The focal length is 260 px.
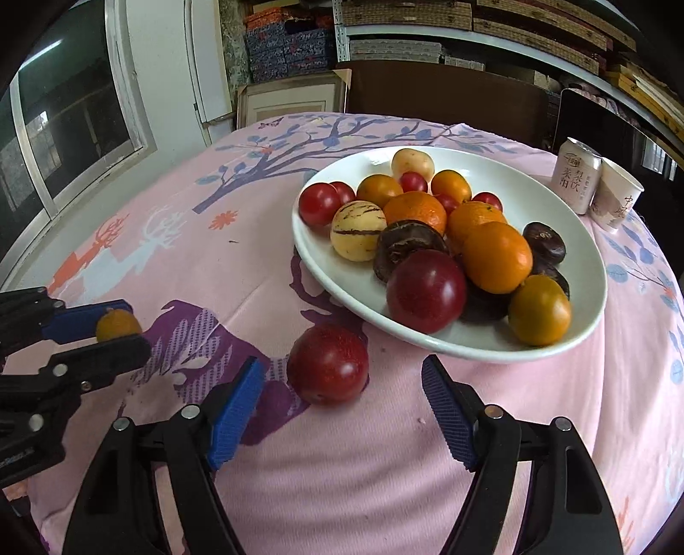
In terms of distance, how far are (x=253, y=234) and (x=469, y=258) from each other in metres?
0.176

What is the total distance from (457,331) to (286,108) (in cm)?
129.2

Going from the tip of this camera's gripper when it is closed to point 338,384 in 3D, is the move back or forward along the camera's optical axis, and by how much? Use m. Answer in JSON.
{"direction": "back", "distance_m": 0.023}

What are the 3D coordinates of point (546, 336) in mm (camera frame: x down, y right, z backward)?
(22, 99, -99)

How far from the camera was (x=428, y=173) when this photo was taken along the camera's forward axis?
218 mm

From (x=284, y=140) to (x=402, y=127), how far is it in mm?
207

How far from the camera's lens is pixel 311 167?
0.300 metres

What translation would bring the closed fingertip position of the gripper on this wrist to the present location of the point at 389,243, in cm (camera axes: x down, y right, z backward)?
(-6.1, 2.3, -0.8)

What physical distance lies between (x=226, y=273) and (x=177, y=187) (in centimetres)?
25.0

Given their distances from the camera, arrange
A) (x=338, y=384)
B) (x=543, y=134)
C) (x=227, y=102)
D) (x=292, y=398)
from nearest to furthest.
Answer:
(x=338, y=384), (x=292, y=398), (x=543, y=134), (x=227, y=102)

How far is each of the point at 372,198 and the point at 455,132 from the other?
1.135ft

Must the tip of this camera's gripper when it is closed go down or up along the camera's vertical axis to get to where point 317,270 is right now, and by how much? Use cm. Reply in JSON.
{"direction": "up", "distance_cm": 4.7}

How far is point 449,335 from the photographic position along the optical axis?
134 mm

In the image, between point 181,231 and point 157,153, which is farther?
point 157,153

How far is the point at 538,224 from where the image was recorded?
0.168 meters

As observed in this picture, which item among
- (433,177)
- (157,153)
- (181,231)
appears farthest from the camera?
(157,153)

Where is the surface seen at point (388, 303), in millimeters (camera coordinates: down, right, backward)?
(6, 21, -124)

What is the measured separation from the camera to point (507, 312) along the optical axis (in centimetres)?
12.5

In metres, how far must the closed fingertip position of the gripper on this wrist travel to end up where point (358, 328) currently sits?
0.030

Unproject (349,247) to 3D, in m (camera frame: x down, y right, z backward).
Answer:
(-0.026, 0.003, -0.157)

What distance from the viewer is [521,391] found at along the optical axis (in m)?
0.117

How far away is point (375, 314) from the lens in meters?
0.115

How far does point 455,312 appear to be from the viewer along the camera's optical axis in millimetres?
112

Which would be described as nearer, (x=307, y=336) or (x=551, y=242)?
(x=307, y=336)

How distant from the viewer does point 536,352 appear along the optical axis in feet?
0.305

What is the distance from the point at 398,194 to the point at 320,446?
17.4 centimetres

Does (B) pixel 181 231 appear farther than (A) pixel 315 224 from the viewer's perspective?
Yes
